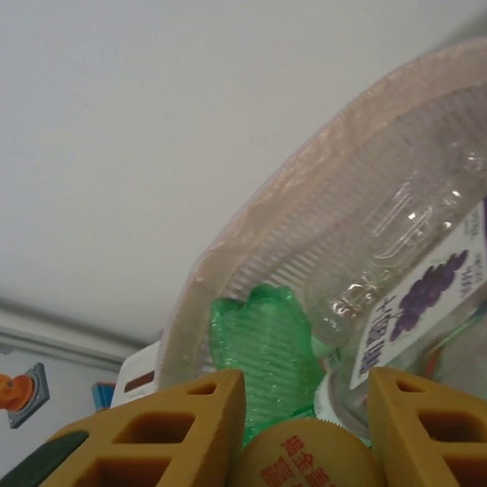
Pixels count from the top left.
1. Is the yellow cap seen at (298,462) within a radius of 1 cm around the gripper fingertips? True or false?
False.
